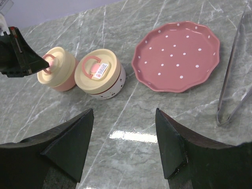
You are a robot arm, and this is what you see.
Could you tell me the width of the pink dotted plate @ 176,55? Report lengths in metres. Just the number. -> 0.193
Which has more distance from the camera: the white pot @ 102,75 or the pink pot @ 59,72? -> pink pot
